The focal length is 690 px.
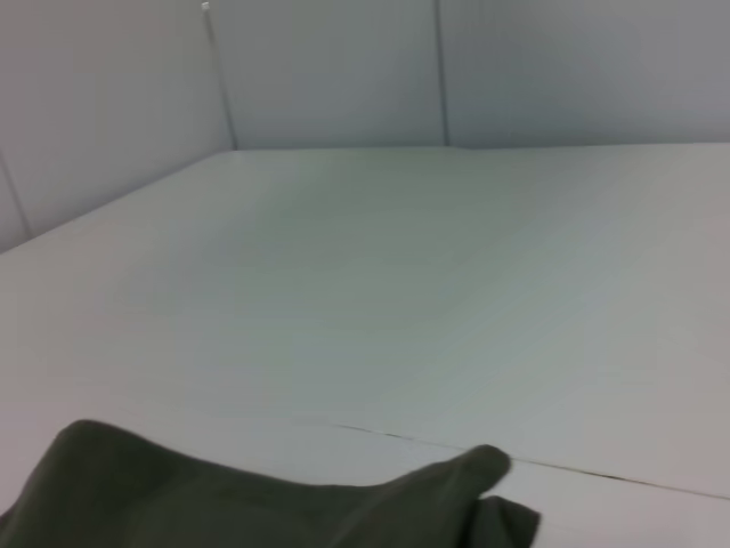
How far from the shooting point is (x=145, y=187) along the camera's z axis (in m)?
1.018

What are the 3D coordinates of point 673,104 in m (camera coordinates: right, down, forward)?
(0.338, -0.192, 0.781)

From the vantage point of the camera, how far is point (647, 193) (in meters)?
0.676

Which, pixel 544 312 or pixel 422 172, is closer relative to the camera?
pixel 544 312

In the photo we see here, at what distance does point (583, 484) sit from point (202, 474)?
19.9 cm

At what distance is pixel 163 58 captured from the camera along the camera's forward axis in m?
0.997

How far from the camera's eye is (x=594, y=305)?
1.602 feet

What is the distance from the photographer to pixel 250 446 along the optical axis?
39.9 centimetres

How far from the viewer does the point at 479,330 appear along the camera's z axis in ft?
1.580

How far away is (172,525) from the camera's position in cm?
34.6

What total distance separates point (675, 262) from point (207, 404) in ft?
1.184

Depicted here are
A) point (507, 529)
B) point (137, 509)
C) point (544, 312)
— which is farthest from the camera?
point (544, 312)

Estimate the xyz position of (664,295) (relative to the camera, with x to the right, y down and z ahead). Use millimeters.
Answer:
(205, 14, 487)

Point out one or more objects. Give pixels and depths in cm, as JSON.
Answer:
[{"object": "shirt", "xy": [284, 508], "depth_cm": 34.5}]

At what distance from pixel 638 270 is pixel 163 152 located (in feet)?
2.410

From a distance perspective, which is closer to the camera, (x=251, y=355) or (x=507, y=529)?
(x=507, y=529)

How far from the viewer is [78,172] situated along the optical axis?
2.986 ft

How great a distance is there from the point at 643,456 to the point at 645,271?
21.8 cm
